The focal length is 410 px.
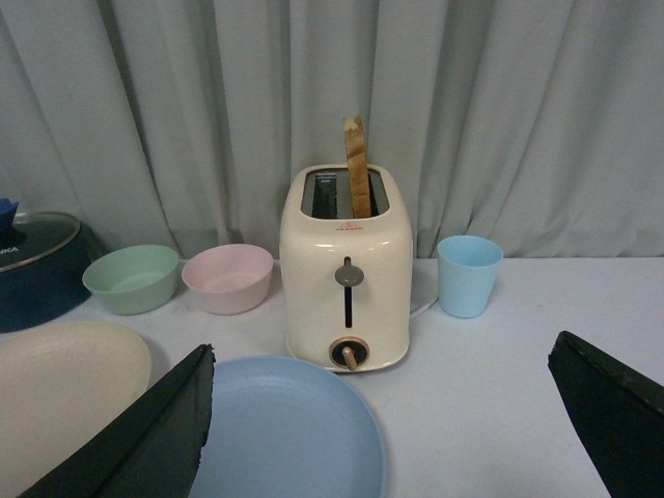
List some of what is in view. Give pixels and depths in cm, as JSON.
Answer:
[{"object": "beige plate", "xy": [63, 395], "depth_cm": 40.4}, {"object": "blue plate", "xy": [281, 425], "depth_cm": 37.2}]

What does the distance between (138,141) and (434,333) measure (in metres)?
0.43

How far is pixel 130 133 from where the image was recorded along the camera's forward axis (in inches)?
19.63

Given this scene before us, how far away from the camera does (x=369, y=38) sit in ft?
1.46

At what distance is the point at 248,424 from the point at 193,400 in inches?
12.60

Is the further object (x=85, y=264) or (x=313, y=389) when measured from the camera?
(x=85, y=264)

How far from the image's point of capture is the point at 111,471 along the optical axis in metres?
0.06

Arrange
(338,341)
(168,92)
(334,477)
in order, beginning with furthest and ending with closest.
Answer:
1. (168,92)
2. (338,341)
3. (334,477)

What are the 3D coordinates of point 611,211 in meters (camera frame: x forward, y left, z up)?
(0.568, -0.387, 0.060)

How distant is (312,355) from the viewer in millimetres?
407

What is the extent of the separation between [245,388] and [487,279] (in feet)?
0.94

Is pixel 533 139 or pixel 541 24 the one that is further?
pixel 533 139

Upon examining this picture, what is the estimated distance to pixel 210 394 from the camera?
93mm

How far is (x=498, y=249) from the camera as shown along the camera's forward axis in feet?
1.61

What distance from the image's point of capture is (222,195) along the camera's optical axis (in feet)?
1.79

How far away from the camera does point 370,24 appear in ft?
1.43

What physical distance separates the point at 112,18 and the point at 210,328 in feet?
1.19

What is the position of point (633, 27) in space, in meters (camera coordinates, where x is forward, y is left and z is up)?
(0.443, -0.325, 0.245)
